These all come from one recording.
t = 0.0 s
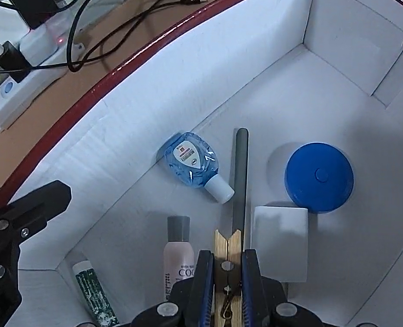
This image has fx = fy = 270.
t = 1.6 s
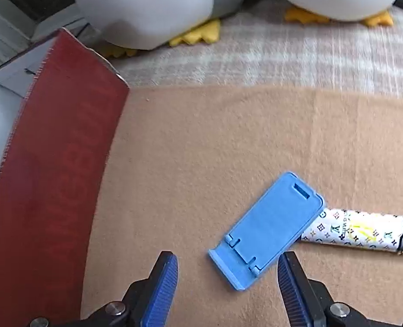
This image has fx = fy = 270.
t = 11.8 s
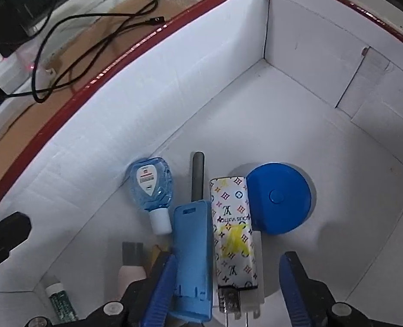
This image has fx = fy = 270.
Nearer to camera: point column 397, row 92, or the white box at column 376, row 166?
point column 397, row 92
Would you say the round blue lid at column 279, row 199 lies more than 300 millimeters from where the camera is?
no
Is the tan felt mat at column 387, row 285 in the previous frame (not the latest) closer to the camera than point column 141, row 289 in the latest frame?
no
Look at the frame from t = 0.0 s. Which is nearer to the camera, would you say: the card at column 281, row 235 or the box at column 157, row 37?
box
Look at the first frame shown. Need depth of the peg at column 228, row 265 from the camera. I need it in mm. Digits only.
109
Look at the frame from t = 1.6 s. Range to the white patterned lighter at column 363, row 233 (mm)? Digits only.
135
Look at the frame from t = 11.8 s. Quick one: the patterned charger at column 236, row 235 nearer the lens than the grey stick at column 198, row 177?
yes
